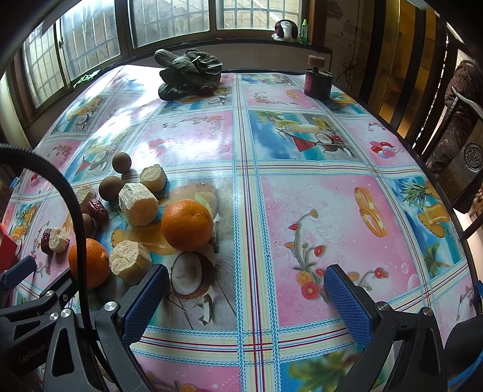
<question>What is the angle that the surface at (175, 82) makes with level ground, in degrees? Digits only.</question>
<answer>72</answer>
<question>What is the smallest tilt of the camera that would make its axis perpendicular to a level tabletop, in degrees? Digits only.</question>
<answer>40</answer>
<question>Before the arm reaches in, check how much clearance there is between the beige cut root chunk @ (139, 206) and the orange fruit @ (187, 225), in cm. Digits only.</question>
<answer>2.1</answer>
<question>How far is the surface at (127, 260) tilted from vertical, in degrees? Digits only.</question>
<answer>78</answer>
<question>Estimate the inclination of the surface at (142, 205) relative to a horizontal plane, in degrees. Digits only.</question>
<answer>68</answer>
